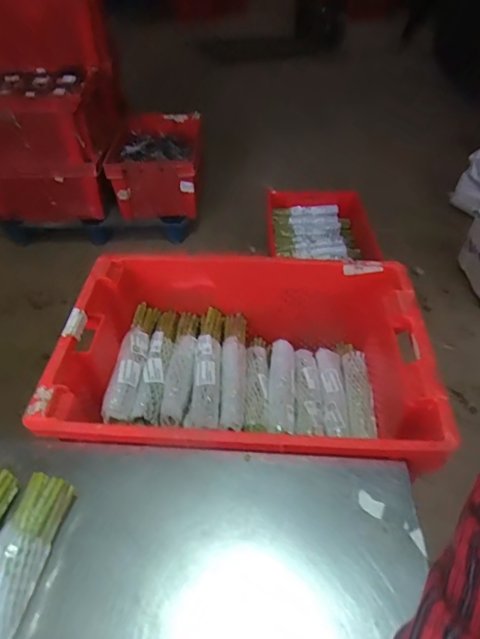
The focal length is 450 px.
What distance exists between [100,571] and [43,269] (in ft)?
7.122

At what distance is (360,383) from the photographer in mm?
934

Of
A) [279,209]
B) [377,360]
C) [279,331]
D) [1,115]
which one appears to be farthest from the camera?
[279,209]

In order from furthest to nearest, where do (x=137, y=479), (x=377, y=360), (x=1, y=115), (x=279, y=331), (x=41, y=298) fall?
1. (x=41, y=298)
2. (x=1, y=115)
3. (x=279, y=331)
4. (x=377, y=360)
5. (x=137, y=479)

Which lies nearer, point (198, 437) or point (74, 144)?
point (198, 437)

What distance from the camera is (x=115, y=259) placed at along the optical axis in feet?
3.190

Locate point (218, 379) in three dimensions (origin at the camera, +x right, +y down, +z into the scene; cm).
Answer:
(-4.1, 11.5, 87.3)

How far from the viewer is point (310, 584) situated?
1.757 feet

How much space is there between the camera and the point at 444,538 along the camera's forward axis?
4.474 feet

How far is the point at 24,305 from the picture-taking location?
2289mm

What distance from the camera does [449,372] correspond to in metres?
2.184

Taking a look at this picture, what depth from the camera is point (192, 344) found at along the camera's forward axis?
956 mm

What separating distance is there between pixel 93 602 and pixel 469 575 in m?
0.414

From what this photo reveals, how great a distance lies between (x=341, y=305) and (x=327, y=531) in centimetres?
54.6

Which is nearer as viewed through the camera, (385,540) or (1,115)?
(385,540)

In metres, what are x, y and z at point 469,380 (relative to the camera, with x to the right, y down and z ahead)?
(1.091, 0.292, 2.163)

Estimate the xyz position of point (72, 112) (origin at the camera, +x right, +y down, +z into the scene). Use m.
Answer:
(-0.752, -0.934, 2.048)

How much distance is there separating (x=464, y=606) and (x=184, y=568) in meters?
0.339

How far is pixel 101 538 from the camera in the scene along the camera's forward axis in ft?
1.880

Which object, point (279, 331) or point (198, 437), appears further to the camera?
point (279, 331)

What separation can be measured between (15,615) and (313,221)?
2.420 meters

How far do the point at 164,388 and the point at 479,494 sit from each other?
62.6cm

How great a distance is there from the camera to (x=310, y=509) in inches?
23.24
